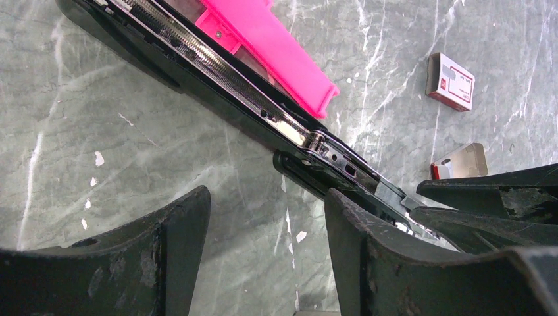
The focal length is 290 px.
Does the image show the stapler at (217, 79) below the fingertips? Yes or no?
no

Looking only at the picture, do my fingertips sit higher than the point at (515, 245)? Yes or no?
yes

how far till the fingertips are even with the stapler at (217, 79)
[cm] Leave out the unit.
3.7

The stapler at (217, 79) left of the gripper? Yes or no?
yes

